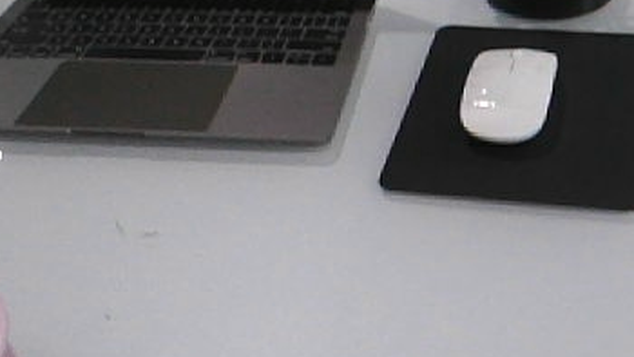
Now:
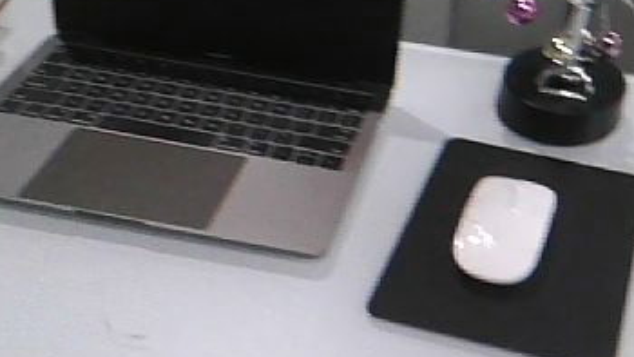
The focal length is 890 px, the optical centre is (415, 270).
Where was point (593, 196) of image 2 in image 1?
[597, 59]
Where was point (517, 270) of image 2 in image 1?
[529, 127]
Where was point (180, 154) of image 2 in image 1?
[170, 71]
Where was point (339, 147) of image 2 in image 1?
[330, 45]
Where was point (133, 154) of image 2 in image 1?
[123, 77]
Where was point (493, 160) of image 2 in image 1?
[489, 37]
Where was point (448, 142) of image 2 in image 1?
[440, 30]
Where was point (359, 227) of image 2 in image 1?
[361, 115]
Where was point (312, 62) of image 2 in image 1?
out of view
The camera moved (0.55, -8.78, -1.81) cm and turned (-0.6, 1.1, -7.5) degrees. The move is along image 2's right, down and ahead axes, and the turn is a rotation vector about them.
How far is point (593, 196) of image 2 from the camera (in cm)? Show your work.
Same point in image 1: (597, 59)
Lens distortion: small
Corrected for the turn = (597, 59) rotated by (0.6, -1.1, 7.5) degrees = (606, 74)
Disparity in y = 74 − 196 = -122 px
Pixels from centre = 74 − 270 = -196 px
Depth = (focal length × move down − pixels from centre × move ahead) / disparity = (890 × (-8.78) − (-196) × (-1.81)) / (-122) = (-7814.2 − 354.76) / (-122) = -8168.96 / (-122) = 67.0 cm
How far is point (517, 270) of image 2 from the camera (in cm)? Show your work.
Same point in image 1: (529, 127)
Lens distortion: small
Corrected for the turn = (529, 127) rotated by (0.6, -1.1, 7.5) degrees = (530, 133)
Disparity in y = 133 − 270 = -137 px
Pixels from centre = 133 − 270 = -137 px
Depth = (focal length × move down − pixels from centre × move ahead) / disparity = (890 × (-8.78) − (-137) × (-1.81)) / (-137) = (-7814.2 − 247.97) / (-137) = -8062.17 / (-137) = 58.8 cm
